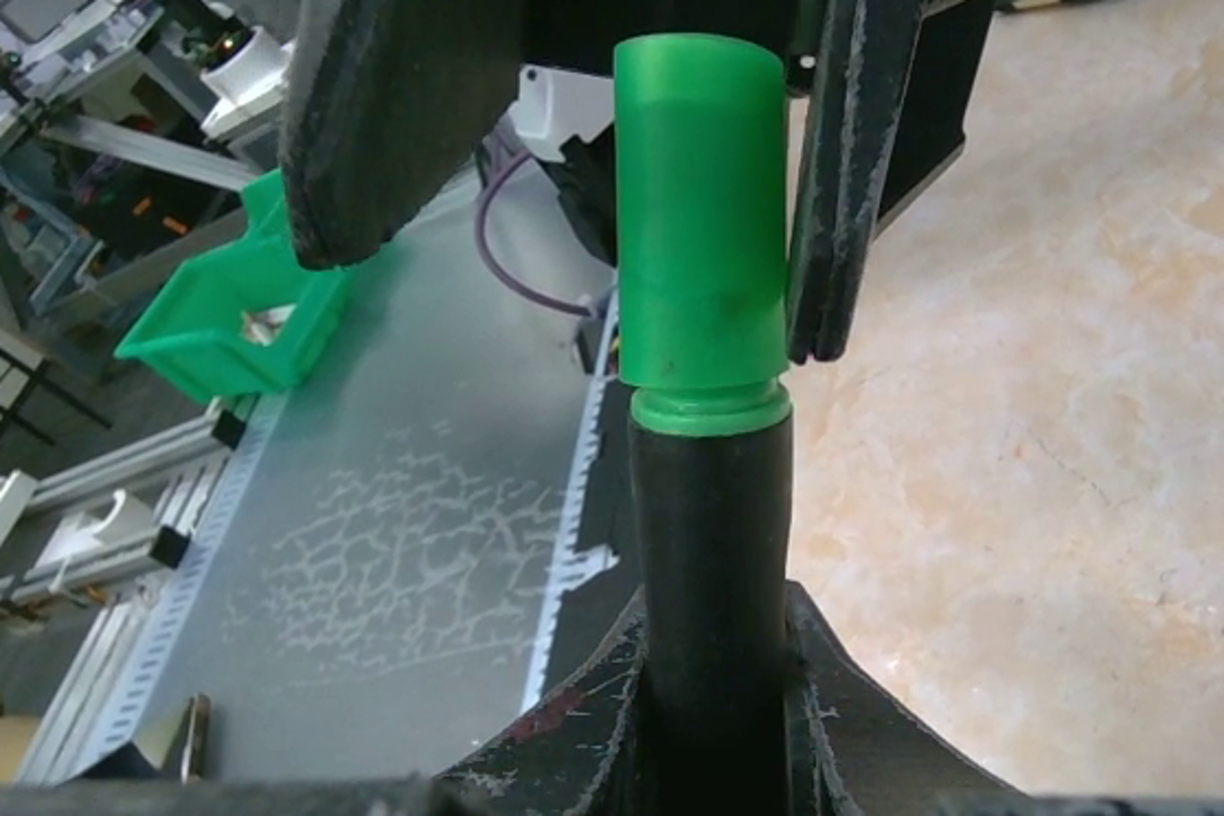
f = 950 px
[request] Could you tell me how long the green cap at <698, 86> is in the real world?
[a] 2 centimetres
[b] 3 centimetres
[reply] [b]
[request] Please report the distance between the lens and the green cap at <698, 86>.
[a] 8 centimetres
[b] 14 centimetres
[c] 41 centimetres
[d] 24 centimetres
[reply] [a]
